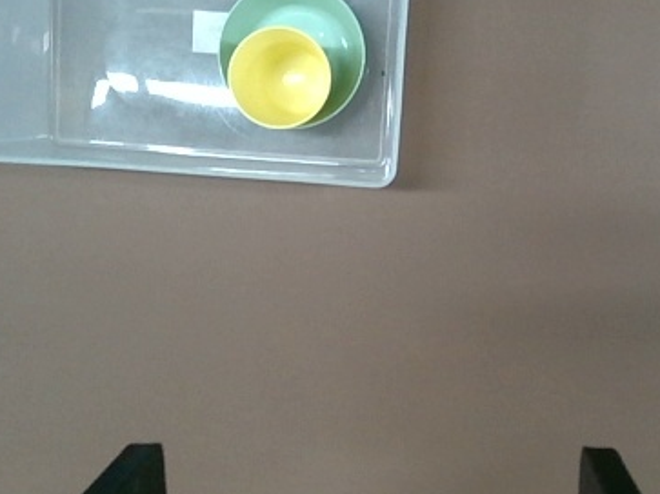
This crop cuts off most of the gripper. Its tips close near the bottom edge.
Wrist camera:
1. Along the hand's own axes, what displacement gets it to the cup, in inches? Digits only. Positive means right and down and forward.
(-3.9, -5.6, 16.2)
